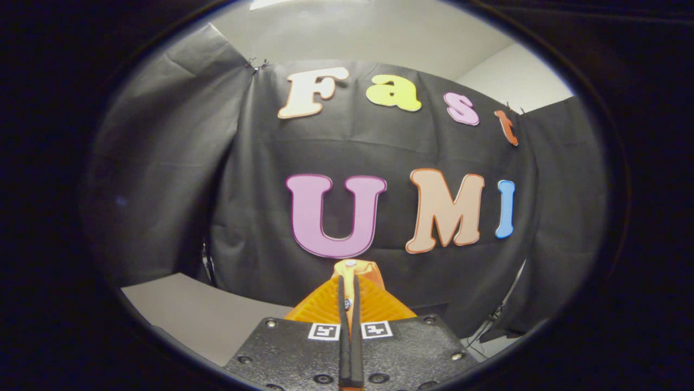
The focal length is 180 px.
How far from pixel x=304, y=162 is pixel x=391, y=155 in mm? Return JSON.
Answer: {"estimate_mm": 273}
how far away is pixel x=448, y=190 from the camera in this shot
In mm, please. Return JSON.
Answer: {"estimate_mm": 516}
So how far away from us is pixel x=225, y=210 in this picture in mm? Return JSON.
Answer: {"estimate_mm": 489}
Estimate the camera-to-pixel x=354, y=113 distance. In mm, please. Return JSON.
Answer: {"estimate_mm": 536}
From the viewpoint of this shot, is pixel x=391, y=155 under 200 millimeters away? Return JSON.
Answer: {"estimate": false}
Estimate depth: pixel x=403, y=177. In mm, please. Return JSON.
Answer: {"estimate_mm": 525}
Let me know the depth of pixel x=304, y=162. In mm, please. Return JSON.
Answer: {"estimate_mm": 532}
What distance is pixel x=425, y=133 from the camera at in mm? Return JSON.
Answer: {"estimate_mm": 539}
